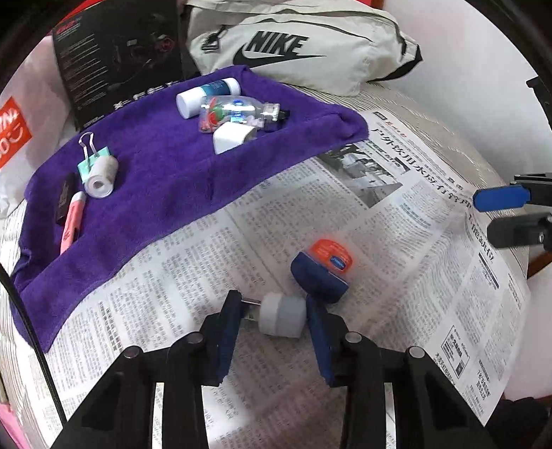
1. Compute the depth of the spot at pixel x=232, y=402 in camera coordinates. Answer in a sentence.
Relative to the camera, the spot at pixel x=232, y=402 sits at a depth of 3.4 inches.
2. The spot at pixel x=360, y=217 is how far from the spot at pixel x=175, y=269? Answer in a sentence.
A string stretched from the spot at pixel x=175, y=269 to the spot at pixel x=360, y=217 would measure 5.6 inches.
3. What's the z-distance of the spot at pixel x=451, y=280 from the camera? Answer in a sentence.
The picture puts the spot at pixel x=451, y=280 at a depth of 5.1 inches.
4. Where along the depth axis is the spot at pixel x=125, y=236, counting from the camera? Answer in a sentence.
The spot at pixel x=125, y=236 lies at roughly 4.7 inches from the camera.
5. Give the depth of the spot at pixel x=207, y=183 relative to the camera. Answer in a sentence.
Measured from the camera, the spot at pixel x=207, y=183 is 5.5 inches away.
